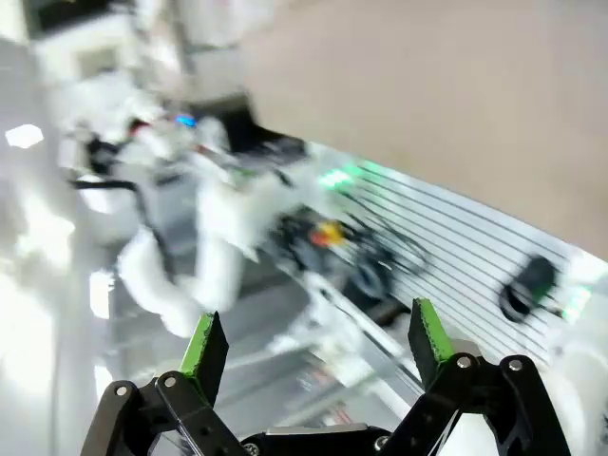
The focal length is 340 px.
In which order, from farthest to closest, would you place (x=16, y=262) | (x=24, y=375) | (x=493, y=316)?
(x=16, y=262) → (x=24, y=375) → (x=493, y=316)

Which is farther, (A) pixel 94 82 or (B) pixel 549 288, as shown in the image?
(A) pixel 94 82

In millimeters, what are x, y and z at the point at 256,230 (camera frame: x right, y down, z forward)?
(-118, -13, 843)

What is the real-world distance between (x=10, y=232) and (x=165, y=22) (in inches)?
90.28

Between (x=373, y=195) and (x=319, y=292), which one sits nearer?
(x=373, y=195)

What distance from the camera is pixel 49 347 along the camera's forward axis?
2.191m

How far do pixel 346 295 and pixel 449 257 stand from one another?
476mm

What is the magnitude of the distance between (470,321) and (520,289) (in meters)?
0.266

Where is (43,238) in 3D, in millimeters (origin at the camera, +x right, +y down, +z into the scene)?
(-2726, 35, 2885)

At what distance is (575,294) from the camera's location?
1.408 ft

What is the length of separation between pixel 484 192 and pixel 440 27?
0.737ft

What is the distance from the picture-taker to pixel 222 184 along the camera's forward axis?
903mm

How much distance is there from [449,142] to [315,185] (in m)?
0.512

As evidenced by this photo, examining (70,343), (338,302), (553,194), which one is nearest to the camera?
(553,194)

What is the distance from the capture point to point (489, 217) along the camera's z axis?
58.9cm

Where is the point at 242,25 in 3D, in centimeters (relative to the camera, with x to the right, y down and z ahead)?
(-16.8, -57.6, 81.6)

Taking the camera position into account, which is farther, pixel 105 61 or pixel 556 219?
pixel 105 61

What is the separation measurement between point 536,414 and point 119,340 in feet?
12.360

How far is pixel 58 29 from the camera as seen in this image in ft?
9.764

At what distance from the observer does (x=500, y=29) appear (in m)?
0.289

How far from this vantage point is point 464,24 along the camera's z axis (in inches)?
12.77

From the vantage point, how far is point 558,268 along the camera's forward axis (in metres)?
0.477

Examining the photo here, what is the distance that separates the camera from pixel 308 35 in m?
0.597
